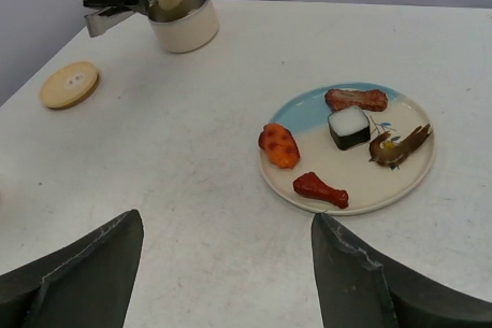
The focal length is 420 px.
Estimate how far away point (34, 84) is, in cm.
81.9
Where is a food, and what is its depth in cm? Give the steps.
Pixel: (277, 142)
Edge pixels: (267, 155), (291, 137)
Apparent size = √((291 − 267)² + (155 − 137)²) = 30 px
Physical size ≈ 3.7 cm
Depth = focal length × physical size ÷ apparent size = 420 × 3.7 ÷ 30 = 51.8 cm
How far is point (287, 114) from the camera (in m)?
0.568
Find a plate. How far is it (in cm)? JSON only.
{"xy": [375, 186], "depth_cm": 46.2}
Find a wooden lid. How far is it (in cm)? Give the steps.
Pixel: (74, 83)
Edge pixels: (43, 103), (95, 68)
Apparent size = √((95 − 43)² + (103 − 68)²) = 63 px
Physical size ≈ 11.2 cm
Depth = focal length × physical size ÷ apparent size = 420 × 11.2 ÷ 63 = 74.7 cm
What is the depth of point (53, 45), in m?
0.926
